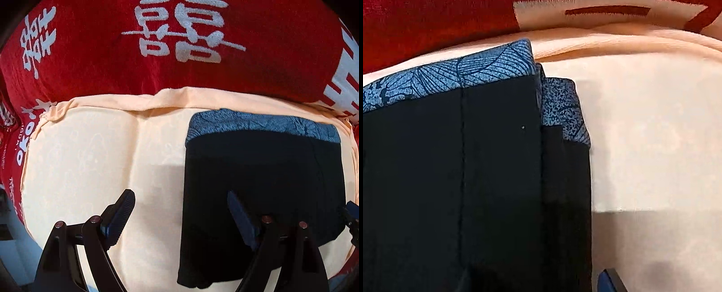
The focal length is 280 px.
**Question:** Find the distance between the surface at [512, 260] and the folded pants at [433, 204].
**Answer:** roughly 5 cm

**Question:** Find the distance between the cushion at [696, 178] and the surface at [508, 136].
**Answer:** roughly 14 cm

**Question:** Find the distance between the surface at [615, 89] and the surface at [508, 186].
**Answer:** roughly 14 cm

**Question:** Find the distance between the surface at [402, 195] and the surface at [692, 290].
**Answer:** roughly 19 cm

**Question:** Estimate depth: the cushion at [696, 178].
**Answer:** roughly 18 cm

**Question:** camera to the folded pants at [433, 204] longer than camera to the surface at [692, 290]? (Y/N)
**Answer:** N

